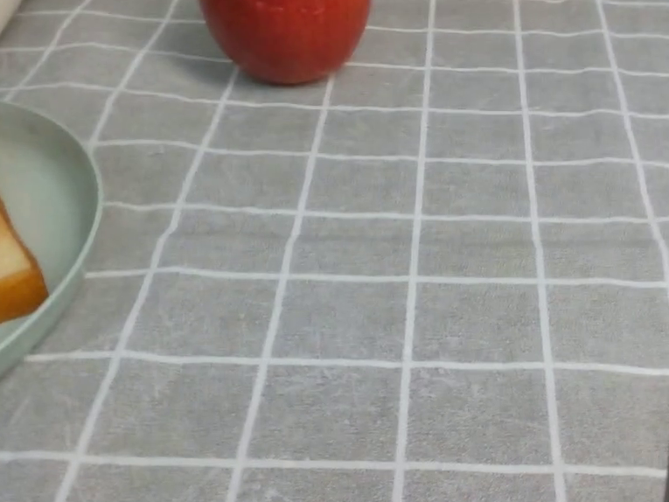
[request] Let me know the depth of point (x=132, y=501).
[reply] 237 millimeters
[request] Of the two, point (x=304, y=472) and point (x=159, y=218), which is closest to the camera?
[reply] Point (x=304, y=472)
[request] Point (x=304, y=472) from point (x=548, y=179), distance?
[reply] 170 millimeters
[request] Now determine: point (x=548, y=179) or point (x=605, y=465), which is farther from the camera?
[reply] Point (x=548, y=179)
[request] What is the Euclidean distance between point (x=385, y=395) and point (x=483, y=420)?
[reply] 33 millimeters
